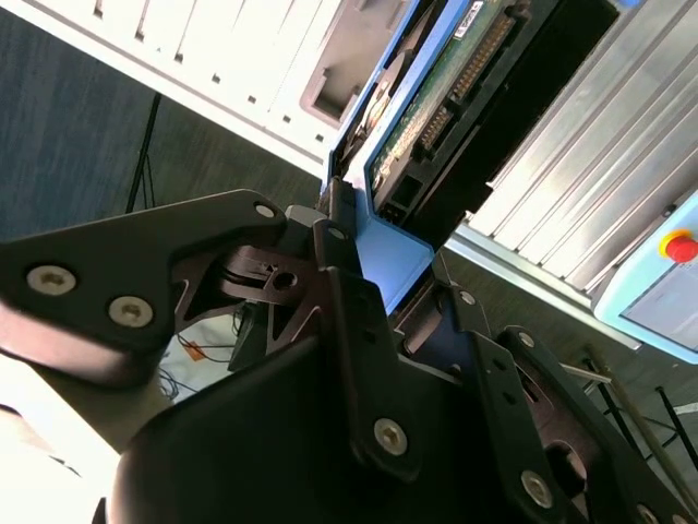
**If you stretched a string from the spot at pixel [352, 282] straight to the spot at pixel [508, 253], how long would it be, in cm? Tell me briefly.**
About 48.2 cm apart.

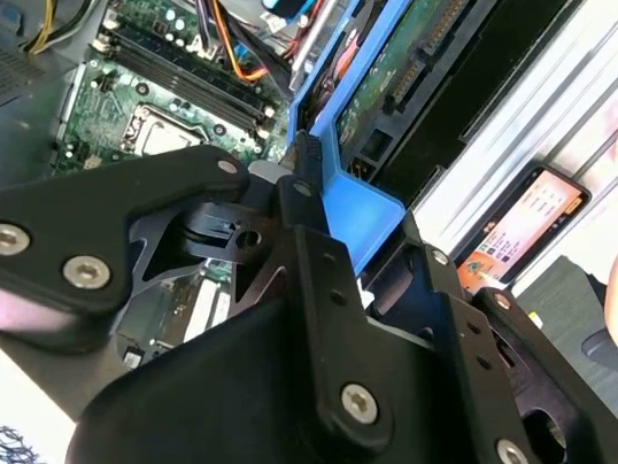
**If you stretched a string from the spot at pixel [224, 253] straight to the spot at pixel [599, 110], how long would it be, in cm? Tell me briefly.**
About 44.6 cm apart.

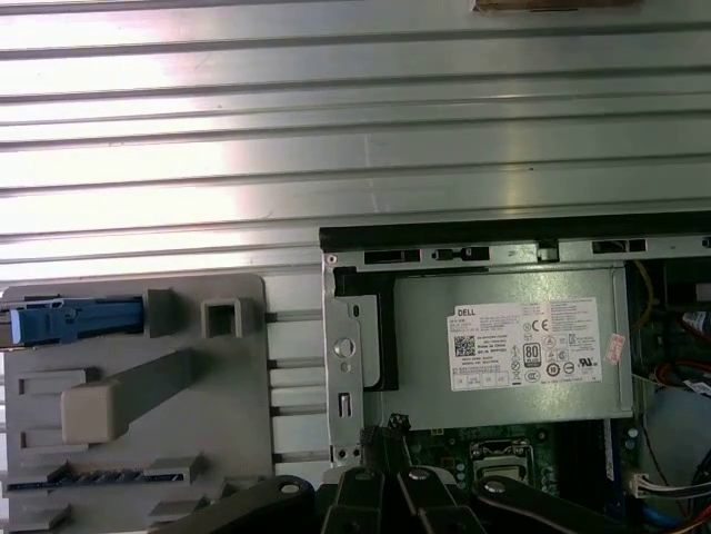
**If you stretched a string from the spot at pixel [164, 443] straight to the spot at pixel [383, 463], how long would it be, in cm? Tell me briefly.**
About 29.7 cm apart.

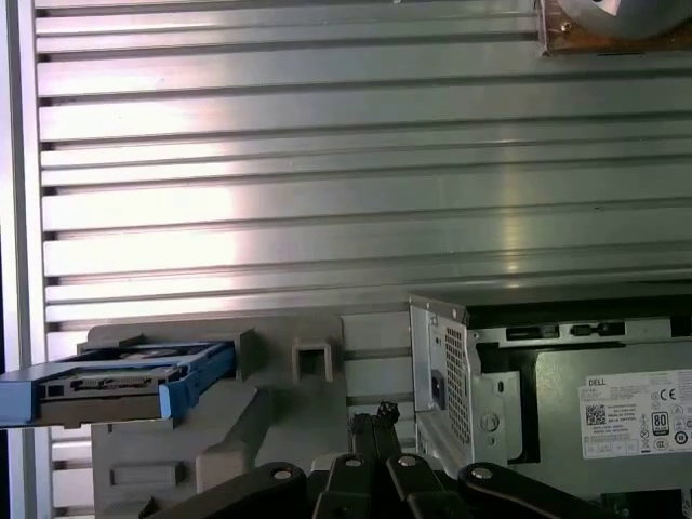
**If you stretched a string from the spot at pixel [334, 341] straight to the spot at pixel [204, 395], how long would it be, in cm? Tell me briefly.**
About 11.9 cm apart.

